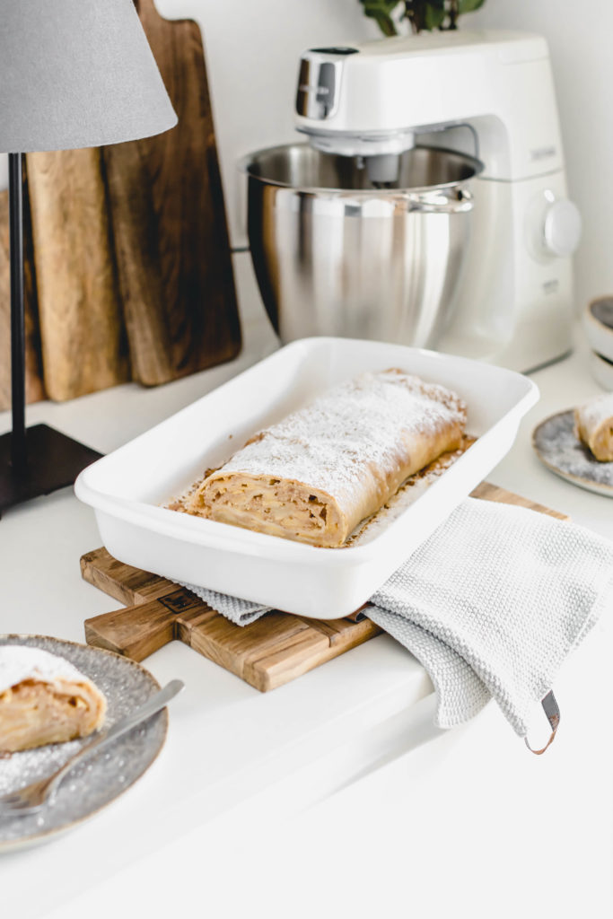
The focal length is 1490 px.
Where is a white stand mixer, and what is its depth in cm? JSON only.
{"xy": [508, 186], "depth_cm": 150.3}
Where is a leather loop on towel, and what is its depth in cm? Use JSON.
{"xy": [550, 718], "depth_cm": 107.4}
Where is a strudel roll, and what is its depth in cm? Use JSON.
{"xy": [333, 458], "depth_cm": 115.4}
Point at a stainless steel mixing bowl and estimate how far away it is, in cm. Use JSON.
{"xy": [357, 242], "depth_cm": 136.8}
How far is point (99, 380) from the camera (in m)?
1.501
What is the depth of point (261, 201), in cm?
140.5
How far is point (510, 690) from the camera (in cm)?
103.6
